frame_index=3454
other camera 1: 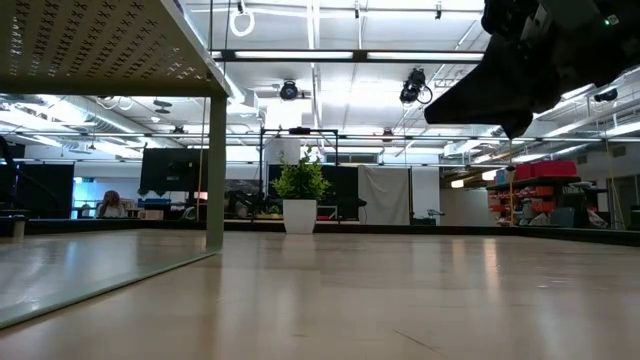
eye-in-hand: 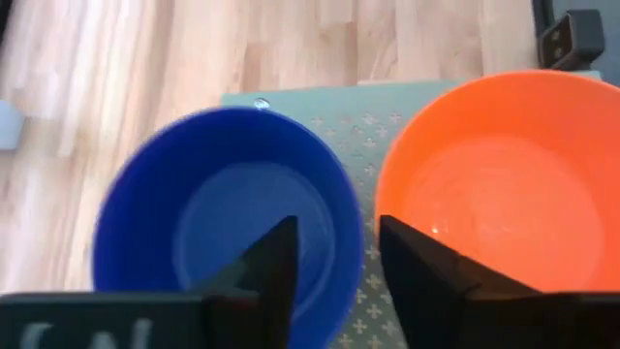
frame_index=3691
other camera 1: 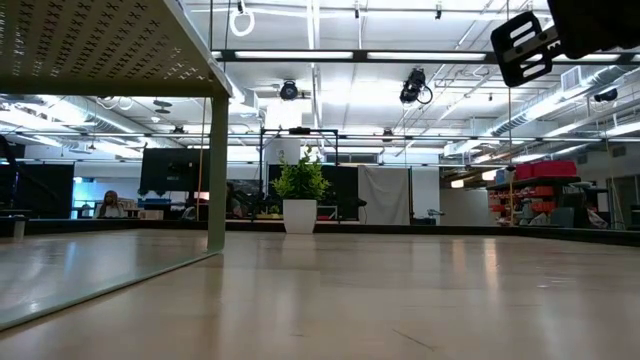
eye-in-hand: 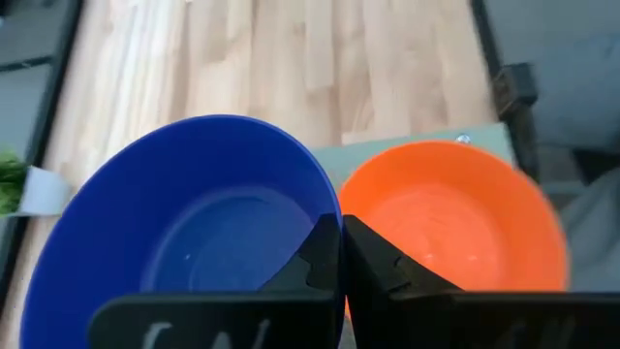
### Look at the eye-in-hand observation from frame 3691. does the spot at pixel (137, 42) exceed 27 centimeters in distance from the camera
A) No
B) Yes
B)

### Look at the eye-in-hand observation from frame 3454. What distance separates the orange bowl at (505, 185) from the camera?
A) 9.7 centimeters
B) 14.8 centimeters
B)

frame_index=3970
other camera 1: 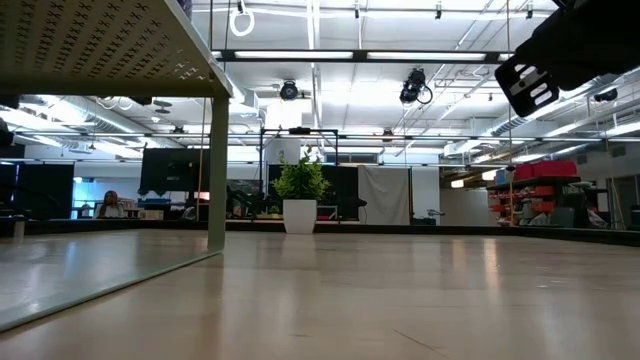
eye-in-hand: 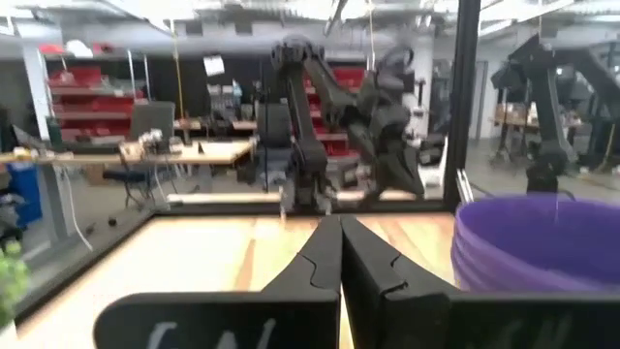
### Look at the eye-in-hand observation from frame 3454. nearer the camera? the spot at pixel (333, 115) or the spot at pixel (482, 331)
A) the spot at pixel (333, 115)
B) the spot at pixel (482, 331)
B)

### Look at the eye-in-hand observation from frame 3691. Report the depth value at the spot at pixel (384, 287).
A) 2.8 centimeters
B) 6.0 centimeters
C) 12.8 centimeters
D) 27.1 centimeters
B)

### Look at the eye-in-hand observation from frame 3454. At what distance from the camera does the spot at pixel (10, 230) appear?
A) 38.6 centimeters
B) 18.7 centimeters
A)

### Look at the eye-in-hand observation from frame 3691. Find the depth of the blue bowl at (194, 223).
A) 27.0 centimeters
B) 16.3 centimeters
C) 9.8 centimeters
B)

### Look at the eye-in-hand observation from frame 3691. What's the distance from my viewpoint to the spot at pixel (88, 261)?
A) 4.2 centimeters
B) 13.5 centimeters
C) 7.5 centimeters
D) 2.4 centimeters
B)

